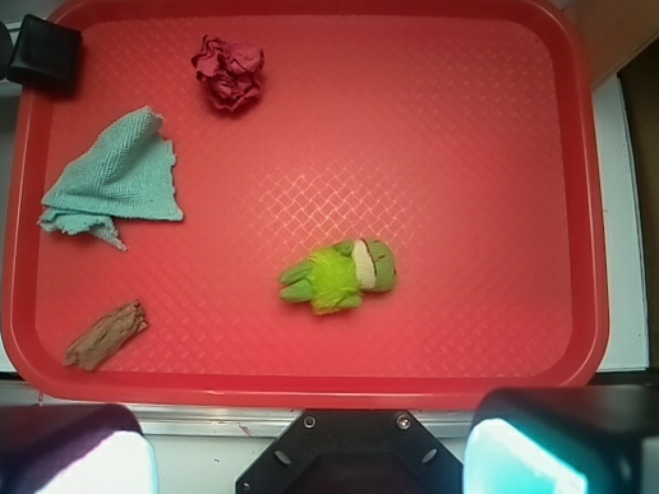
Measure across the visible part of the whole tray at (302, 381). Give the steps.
Actual size ≈ 41.9 cm
Edges: (10, 192), (599, 198)
Apparent size = √((599 - 10)² + (198 - 192)²) = 589 px
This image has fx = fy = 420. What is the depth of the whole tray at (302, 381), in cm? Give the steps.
Distance from the camera = focal length × actual size / apparent size = 420 × 41.9 / 589 = 29.9 cm
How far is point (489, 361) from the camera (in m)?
0.289
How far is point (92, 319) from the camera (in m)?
0.300
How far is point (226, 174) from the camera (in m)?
0.307
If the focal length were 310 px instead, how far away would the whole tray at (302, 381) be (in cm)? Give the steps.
Distance from the camera = focal length × actual size / apparent size = 310 × 41.9 / 589 = 22.1 cm
